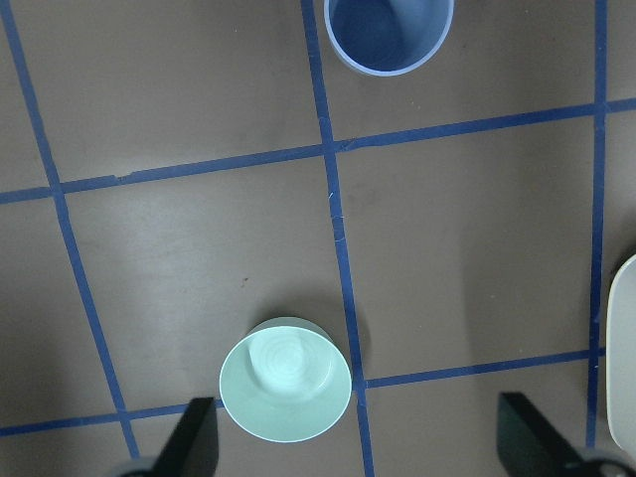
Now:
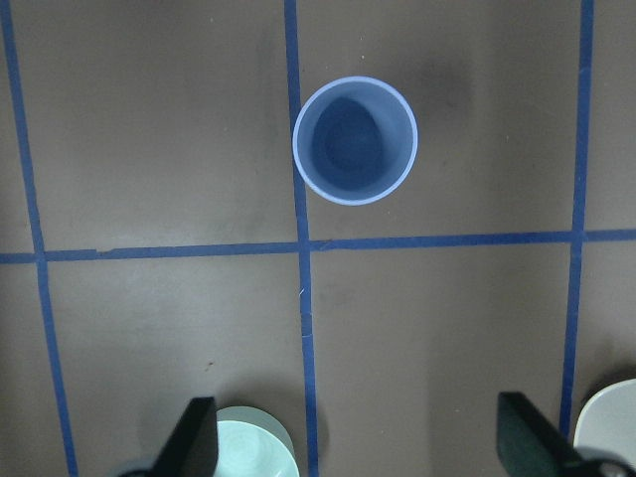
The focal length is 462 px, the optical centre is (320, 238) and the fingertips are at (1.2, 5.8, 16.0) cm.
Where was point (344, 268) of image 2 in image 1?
[371, 166]
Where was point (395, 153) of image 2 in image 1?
[420, 33]
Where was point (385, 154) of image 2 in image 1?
[405, 40]
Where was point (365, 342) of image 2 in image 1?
[398, 239]
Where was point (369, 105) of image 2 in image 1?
out of view
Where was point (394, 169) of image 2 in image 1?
[419, 49]
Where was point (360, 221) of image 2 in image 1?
[383, 115]
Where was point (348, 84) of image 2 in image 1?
out of view
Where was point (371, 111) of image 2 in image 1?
out of view
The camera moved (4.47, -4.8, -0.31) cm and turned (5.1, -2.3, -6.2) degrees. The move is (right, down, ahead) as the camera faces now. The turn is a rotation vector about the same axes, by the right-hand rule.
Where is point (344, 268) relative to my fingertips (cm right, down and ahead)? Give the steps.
Match in image 1: (371, 166)
Lens distortion: small
Without the rotation = (371, 166) rotated by (-5.1, 2.3, 6.2) degrees = (395, 214)
Disparity in y = 214 - 268 = -54 px
Pixels from centre = 214 - 238 = -24 px
Depth = (focal length × move down - pixels from centre × move ahead) / disparity = (462 × (-4.8) - (-24) × (-0.31)) / (-54) = (-2217.6 - 7.44) / (-54) = -2225.04 / (-54) = 41.2 cm
Right of the camera = (x - centre x) × depth / focal length = (344 - 320) × 41.2 / 462 = 2.1 cm
Down from the camera = (y - centre y) × depth / focal length = (268 - 238) × 41.2 / 462 = 2.7 cm
Offset = (right, down, depth) - fingertips = (2.1, 2.7, 41.2) - (1.2, 5.8, 16.0) = (0.9, -3.1, 25.2) cm
Between the fingers? no
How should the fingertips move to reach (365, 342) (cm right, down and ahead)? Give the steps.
Match in image 1: (398, 239)
Lens distortion: small
Without the rotation = (398, 239) rotated by (-5.1, 2.3, 6.2) degrees = (415, 290)
Disparity in y = 290 - 342 = -52 px
Pixels from centre = 290 - 238 = 52 px
Depth = (focal length × move down - pixels from centre × move ahead) / disparity = (462 × (-4.8) - 52 × (-0.31)) / (-52) = (-2217.6 - (-16.12)) / (-52) = -2201.48 / (-52) = 42.3 cm
Right of the camera = (x - centre x) × depth / focal length = (365 - 320) × 42.3 / 462 = 4.1 cm
Down from the camera = (y - centre y) × depth / focal length = (342 - 238) × 42.3 / 462 = 9.5 cm
Offset = (right, down, depth) - fingertips = (4.1, 9.5, 42.3) - (1.2, 5.8, 16.0) = (2.9, 3.7, 26.3) cm
Between the fingers? no
